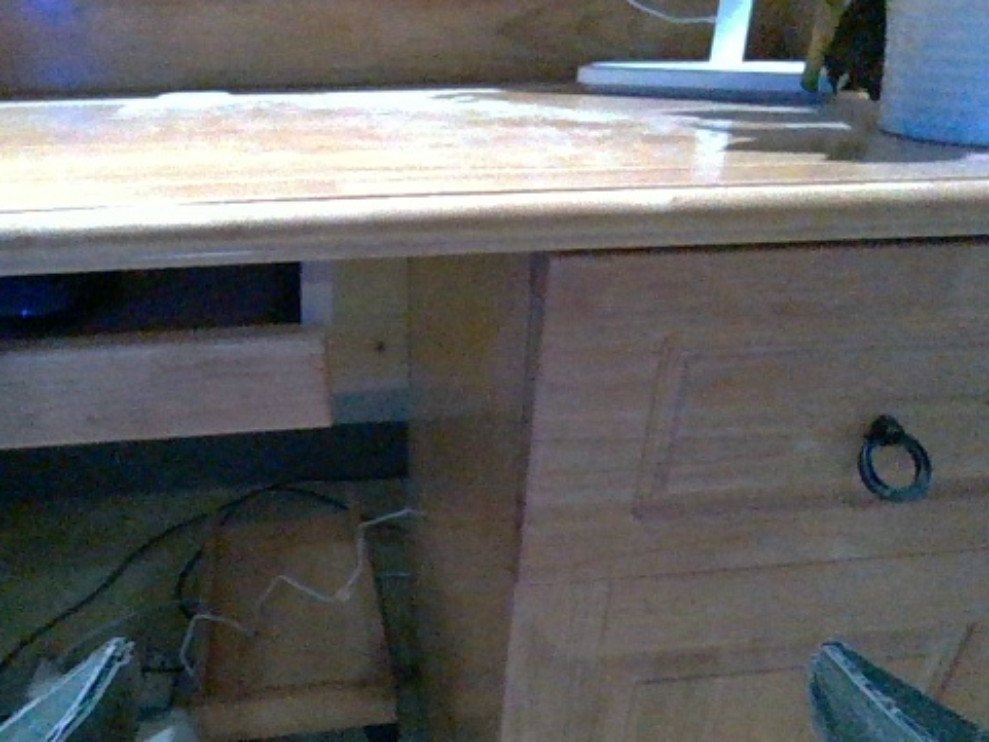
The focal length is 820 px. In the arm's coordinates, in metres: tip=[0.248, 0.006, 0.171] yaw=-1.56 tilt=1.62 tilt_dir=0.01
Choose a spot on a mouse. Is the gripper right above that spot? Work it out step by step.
Mouse: pixel (42, 305)
Spot straight below the gripper: (463, 719)
Gap right in the picture ≈ -0.174 m
Gap up in the picture ≈ 0.293 m
Picture right, in the arm's axes = (cos(yaw), sin(yaw)) = (cos(-1.56), sin(-1.56)) = (0.011, -1.000)
Picture up, in the arm's axes = (-sin(yaw), cos(yaw)) = (1.000, 0.011)
Move = gap right · picture right + gap up · picture up = -0.174 · (0.011, -1.000) + 0.293 · (1.000, 0.011) = (0.291, 0.177) m
New position = tip + move = (0.248, 0.006) + (0.291, 0.177) = (0.539, 0.183) m
Distance to move = √(0.291² + 0.177²) = 0.341 m
Lined up (within 0.02 m)? 0.341 ≥ 0.02, so no
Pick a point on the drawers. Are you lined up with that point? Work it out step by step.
Drawers: pixel (728, 418)
Spot straight below the gripper: (463, 719)
Gap right in the picture ≈ 0.162 m
Gap up in the picture ≈ 0.321 m
Picture right, in the arm's axes = (cos(yaw), sin(yaw)) = (cos(-1.56), sin(-1.56)) = (0.011, -1.000)
Picture up, in the arm's axes = (-sin(yaw), cos(yaw)) = (1.000, 0.011)
Move = gap right · picture right + gap up · picture up = 0.162 · (0.011, -1.000) + 0.321 · (1.000, 0.011) = (0.323, -0.158) m
New position = tip + move = (0.248, 0.006) + (0.323, -0.158) = (0.571, -0.152) m
Distance to move = √(0.323² + (-0.158)²) = 0.360 m
Lined up (within 0.02 m)? 0.360 ≥ 0.02, so no
